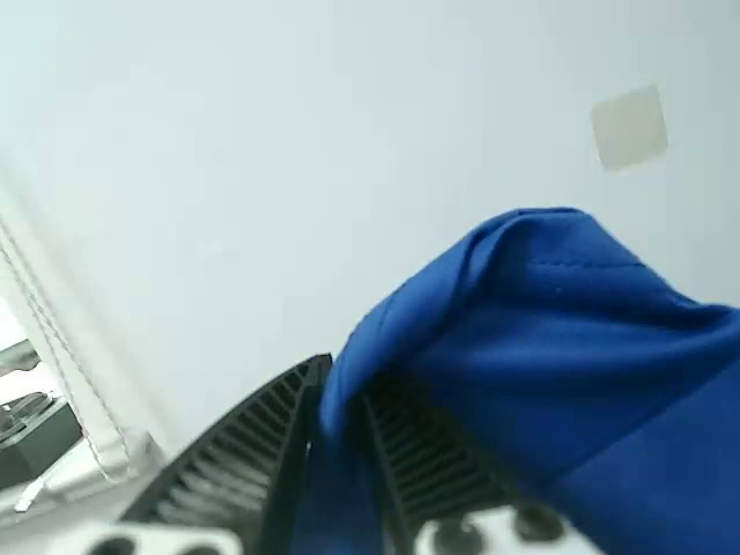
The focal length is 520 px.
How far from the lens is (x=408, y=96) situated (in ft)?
1.720

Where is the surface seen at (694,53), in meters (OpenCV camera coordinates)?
(0.315, -0.217, 0.503)

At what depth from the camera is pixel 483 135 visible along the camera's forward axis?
0.532m

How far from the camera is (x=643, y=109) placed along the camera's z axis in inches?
20.55

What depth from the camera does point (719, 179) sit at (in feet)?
1.735

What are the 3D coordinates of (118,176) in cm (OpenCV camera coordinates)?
(-26.1, -10.7, 54.8)

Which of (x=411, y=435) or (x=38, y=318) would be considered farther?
(x=38, y=318)

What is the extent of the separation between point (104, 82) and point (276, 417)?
535 millimetres

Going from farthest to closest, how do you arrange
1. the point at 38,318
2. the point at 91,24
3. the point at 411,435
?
the point at 38,318 → the point at 91,24 → the point at 411,435

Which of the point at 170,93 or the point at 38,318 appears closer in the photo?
the point at 170,93

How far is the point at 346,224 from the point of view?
55.6cm

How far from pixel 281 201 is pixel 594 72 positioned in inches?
13.35

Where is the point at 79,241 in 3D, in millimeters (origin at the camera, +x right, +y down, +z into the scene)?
(-311, -40, 565)

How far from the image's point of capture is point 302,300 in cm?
57.6

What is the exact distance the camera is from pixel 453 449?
97 mm

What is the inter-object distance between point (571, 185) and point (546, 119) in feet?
0.237

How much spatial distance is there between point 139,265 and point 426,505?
55.4 centimetres

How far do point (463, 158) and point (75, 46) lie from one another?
402 mm

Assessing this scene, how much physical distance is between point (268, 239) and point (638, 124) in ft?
1.302

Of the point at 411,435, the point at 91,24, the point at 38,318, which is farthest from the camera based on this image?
the point at 38,318

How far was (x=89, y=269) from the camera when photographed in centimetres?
57.2

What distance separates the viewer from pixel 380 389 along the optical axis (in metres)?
0.123
